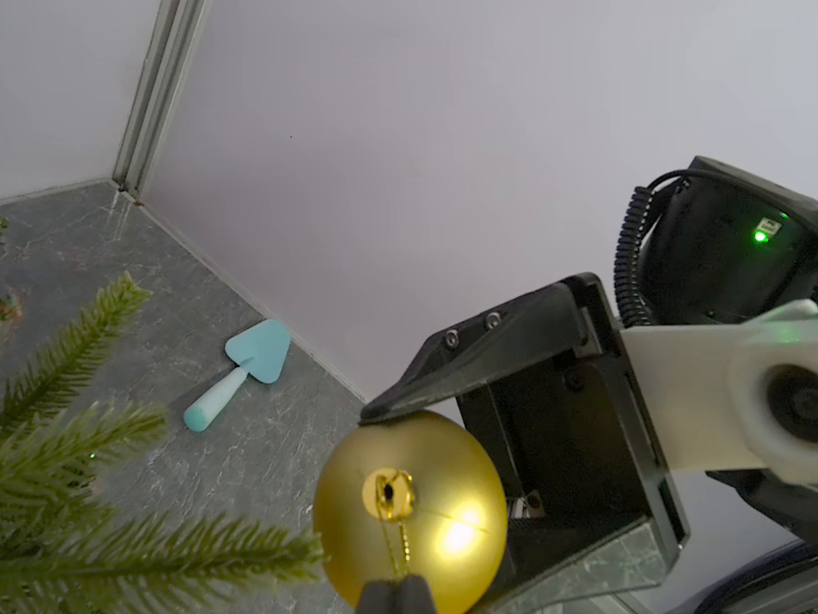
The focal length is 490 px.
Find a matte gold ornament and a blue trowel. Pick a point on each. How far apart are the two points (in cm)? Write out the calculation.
Matte gold ornament: pixel (408, 501), depth ≈ 11.6 cm
Blue trowel: pixel (257, 348), depth ≈ 60.5 cm
Offset in the image plane ≈ 16.1 cm
Depth offset = 60.5 - 11.6 = 48.9 cm
Total distance = sqrt(offset in the image plane^2 + depth offset^2) = sqrt(16.1^2 + 48.9^2) = 51.5 cm
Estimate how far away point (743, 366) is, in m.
0.12
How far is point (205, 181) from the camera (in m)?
0.68
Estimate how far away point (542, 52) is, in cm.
50.3
